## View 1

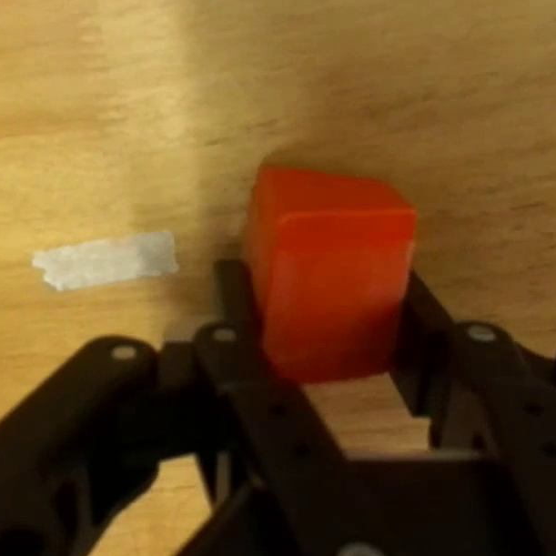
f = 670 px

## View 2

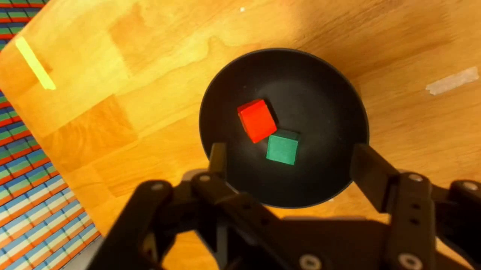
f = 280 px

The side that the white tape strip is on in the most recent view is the right.
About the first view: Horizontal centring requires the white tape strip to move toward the right.
